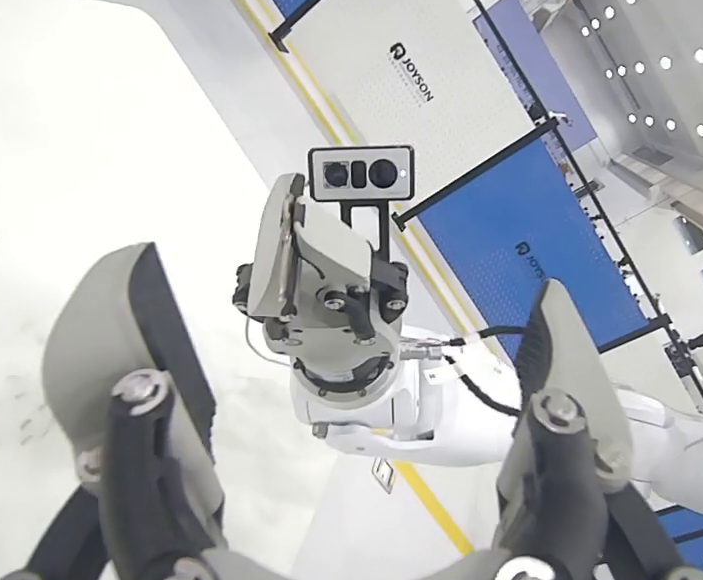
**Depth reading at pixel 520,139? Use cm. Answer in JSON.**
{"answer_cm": 279}

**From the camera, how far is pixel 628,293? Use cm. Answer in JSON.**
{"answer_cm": 294}

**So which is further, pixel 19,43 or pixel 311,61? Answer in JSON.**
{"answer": "pixel 311,61"}

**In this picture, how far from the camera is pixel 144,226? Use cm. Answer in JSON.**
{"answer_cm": 45}

